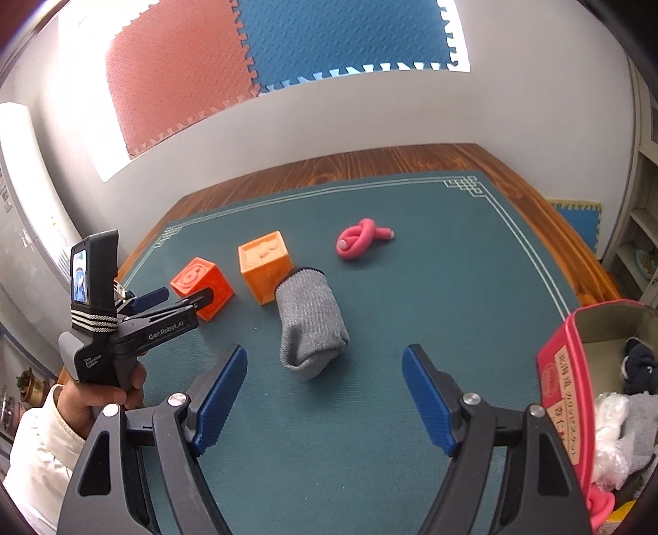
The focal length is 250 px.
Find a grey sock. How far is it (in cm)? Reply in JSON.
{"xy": [311, 323], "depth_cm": 19.1}
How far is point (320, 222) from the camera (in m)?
0.396
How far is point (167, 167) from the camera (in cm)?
71.1
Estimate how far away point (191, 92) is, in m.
0.550
